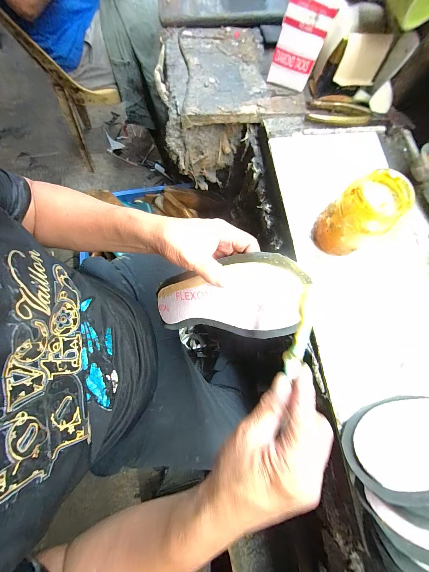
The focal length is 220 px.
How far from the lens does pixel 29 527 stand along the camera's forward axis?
177mm

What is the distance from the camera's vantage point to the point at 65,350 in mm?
245

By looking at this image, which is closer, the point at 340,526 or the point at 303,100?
the point at 340,526

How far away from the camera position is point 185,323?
1.089ft

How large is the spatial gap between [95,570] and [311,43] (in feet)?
2.46

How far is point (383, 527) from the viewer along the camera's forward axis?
8.52 inches

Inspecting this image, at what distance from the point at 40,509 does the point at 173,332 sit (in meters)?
0.33

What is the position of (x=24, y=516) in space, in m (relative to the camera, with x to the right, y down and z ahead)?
(-0.153, 0.185, 0.174)

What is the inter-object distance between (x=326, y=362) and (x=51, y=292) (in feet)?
1.17

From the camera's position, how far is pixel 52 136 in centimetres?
121.7

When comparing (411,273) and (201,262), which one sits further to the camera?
(411,273)

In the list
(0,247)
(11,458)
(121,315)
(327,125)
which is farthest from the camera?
(327,125)

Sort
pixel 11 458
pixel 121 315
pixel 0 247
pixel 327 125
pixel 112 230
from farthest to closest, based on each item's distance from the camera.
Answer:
pixel 327 125
pixel 121 315
pixel 112 230
pixel 0 247
pixel 11 458

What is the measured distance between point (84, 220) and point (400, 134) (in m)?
0.56

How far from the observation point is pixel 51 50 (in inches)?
25.71

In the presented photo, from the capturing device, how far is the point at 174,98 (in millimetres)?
398

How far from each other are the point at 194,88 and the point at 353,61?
0.885ft

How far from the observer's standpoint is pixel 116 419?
30.3 centimetres

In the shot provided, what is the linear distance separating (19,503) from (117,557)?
0.11 m

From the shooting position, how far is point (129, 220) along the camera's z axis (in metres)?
0.27

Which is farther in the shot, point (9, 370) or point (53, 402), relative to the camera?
point (53, 402)

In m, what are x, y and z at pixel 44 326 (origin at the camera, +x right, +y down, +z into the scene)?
(-0.173, 0.041, 0.222)

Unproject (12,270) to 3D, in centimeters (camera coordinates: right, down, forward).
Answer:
(-18.9, -1.4, 20.4)
